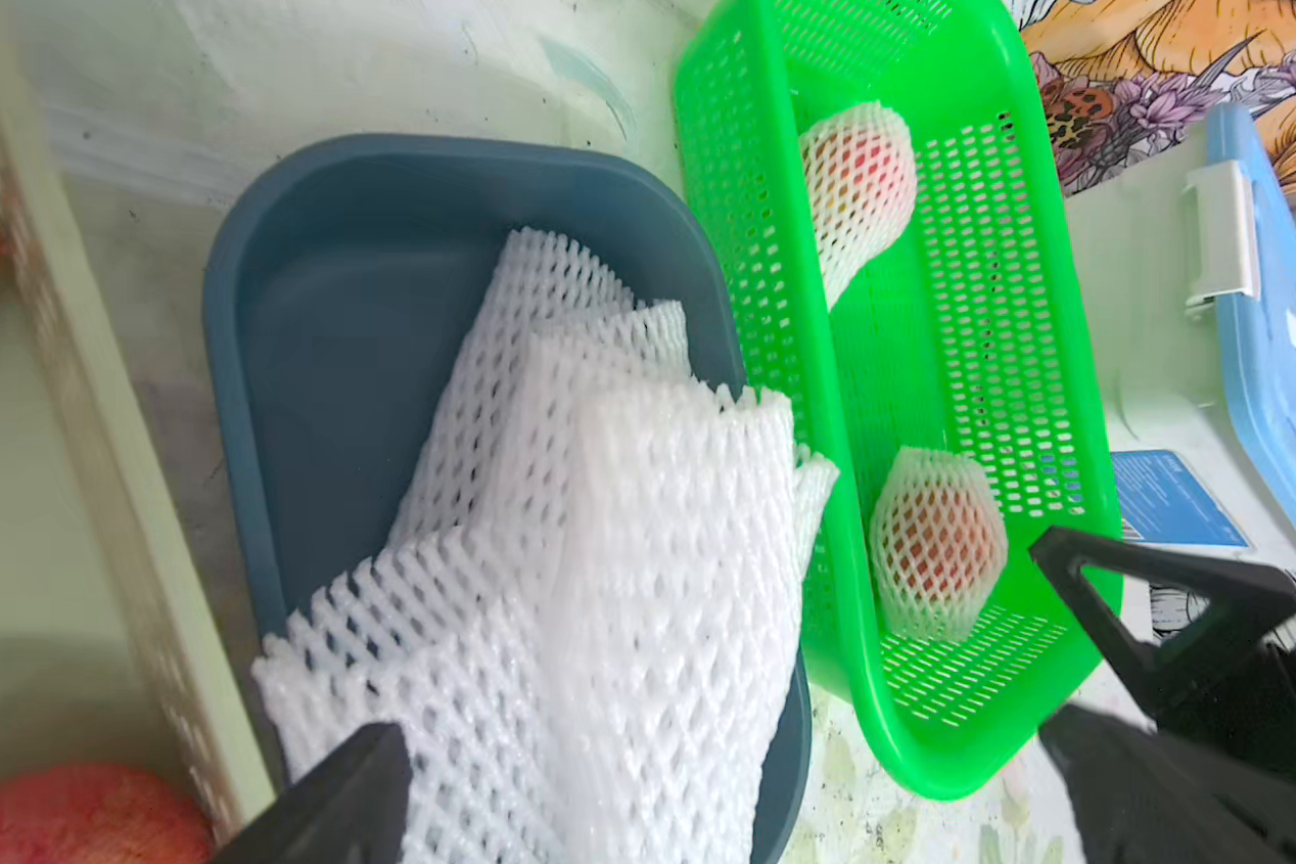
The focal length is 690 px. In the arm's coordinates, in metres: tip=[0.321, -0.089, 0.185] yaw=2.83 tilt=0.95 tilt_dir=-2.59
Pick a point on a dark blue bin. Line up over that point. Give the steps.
Dark blue bin: pixel (357, 246)
Spot straight below the gripper: (493, 668)
Error right in the image ≈ -0.018 m
Error up in the image ≈ 0.116 m
Image right, in the arm's axes = (cos(yaw), sin(yaw)) = (cos(2.83), sin(2.83)) = (-0.952, 0.307)
Image up, in the arm's axes = (-sin(yaw), cos(yaw)) = (-0.307, -0.952)
Move = error right · image right + error up · image up = -0.018 · (-0.952, 0.307) + 0.116 · (-0.307, -0.952) = (-0.018, -0.116) m
Target = tip + move = (0.321, -0.089) + (-0.018, -0.116) = (0.303, -0.205) m
Length of the move = √((-0.018)² + (-0.116)²) = 0.117 m
Already lined up (within 0.02 m)? 0.117 ≥ 0.02, so no
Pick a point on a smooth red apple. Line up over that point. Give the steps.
Smooth red apple: pixel (50, 860)
Spot straight below the gripper: (493, 668)
Error right in the image ≈ -0.070 m
Error up in the image ≈ -0.031 m
Image right, in the arm's axes = (cos(yaw), sin(yaw)) = (cos(2.83), sin(2.83)) = (-0.952, 0.307)
Image up, in the arm's axes = (-sin(yaw), cos(yaw)) = (-0.307, -0.952)
Move = error right · image right + error up · image up = -0.070 · (-0.952, 0.307) + (-0.031) · (-0.307, -0.952) = (0.076, 0.008) m
Target = tip + move = (0.321, -0.089) + (0.076, 0.008) = (0.397, -0.081) m
Length of the move = √(0.076² + 0.008²) = 0.076 m
Already lined up (within 0.02 m)? 0.076 ≥ 0.02, so no
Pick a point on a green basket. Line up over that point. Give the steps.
Green basket: pixel (943, 357)
Spot straight below the gripper: (493, 668)
Error right in the image ≈ 0.345 m
Error up in the image ≈ 0.135 m
Image right, in the arm's axes = (cos(yaw), sin(yaw)) = (cos(2.83), sin(2.83)) = (-0.952, 0.307)
Image up, in the arm's axes = (-sin(yaw), cos(yaw)) = (-0.307, -0.952)
Move = error right · image right + error up · image up = 0.345 · (-0.952, 0.307) + 0.135 · (-0.307, -0.952) = (-0.370, -0.023) m
Target = tip + move = (0.321, -0.089) + (-0.370, -0.023) = (-0.049, -0.112) m
Length of the move = √((-0.370)² + (-0.023)²) = 0.371 m
Already lined up (within 0.02 m)? 0.371 ≥ 0.02, so no
